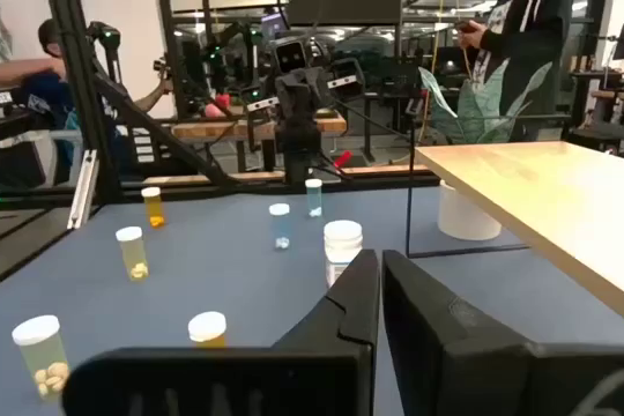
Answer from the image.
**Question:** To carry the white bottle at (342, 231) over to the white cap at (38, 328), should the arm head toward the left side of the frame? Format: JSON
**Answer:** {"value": "yes"}

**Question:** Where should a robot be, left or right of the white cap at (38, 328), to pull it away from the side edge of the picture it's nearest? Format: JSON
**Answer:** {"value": "right"}

